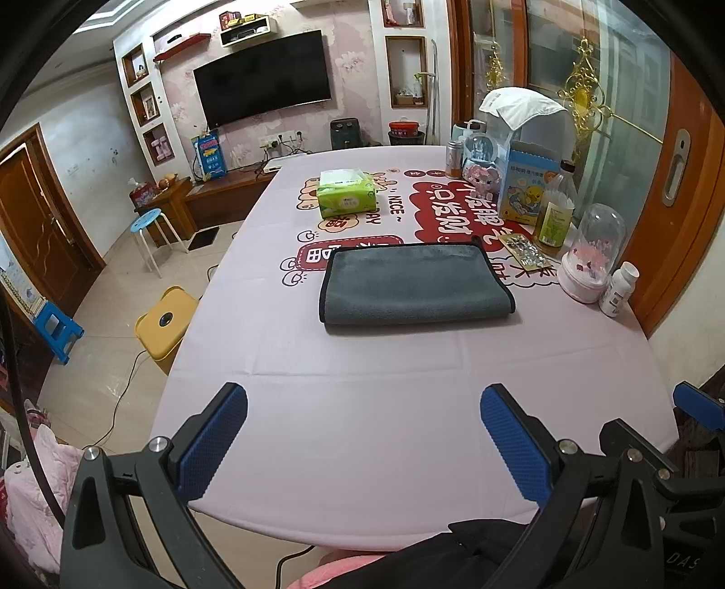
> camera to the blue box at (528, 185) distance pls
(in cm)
49.5
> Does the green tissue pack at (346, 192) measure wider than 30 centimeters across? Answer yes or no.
no
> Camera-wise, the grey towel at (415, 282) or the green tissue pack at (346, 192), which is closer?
grey towel
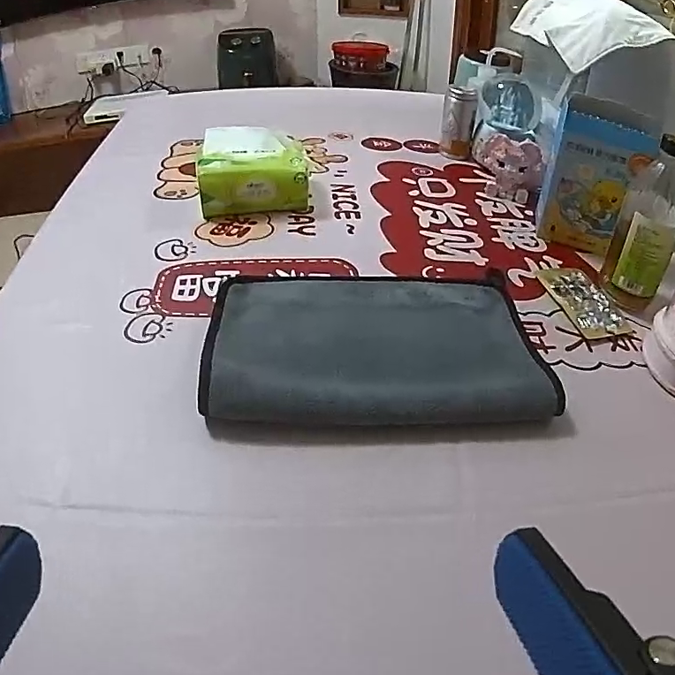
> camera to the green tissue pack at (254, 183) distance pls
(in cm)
62.6
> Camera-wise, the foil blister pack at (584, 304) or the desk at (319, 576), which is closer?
desk
